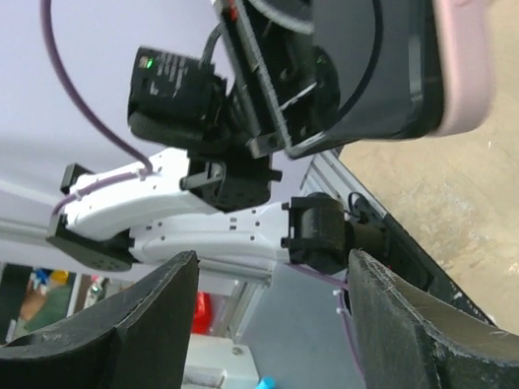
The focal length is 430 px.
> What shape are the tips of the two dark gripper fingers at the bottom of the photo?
The tips of the dark fingers are rounded.
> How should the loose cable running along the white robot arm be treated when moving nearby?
Avoid snagging or pulling it.
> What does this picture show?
A tilted view past two dark gripper fingers shows a white and black robot arm beside a pale tan surface, with some blurred colourful items in the lower left corner.
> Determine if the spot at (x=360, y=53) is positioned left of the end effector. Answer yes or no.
No
